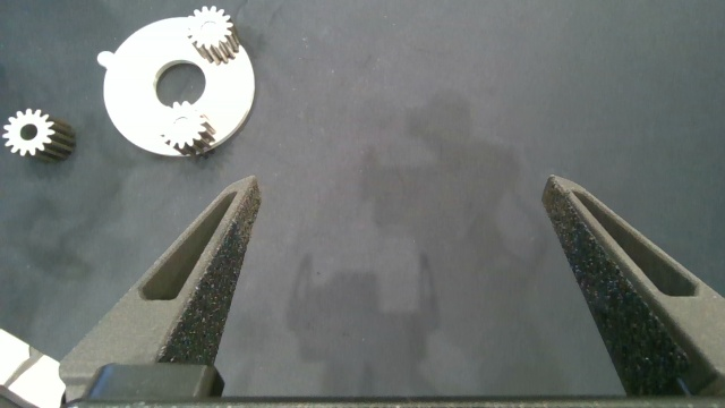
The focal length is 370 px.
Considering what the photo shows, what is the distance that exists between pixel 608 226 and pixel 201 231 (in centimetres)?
10.9

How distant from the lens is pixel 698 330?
2.65 inches

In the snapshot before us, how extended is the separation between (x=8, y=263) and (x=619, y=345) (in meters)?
0.444

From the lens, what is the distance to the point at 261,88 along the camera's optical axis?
35.6cm

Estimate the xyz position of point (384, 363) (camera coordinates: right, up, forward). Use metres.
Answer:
(0.015, -0.139, 0.320)

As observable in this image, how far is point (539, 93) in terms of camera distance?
1.195ft

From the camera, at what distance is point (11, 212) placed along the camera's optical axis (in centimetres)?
32.9

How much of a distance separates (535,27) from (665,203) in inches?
8.48

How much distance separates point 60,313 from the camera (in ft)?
1.040

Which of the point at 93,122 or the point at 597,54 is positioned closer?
the point at 93,122

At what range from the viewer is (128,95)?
1.116 feet

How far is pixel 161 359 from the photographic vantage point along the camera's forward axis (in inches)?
2.56

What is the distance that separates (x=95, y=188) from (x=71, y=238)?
0.159 feet

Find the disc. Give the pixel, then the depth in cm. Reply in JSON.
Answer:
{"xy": [135, 108], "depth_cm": 33.9}

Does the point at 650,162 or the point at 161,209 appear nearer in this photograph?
the point at 161,209

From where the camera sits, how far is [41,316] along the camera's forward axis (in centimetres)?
31.6

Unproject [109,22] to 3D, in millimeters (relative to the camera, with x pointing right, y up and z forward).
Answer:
(-256, 181, 361)

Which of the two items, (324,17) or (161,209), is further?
(324,17)

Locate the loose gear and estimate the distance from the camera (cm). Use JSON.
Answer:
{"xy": [24, 134], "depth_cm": 31.7}
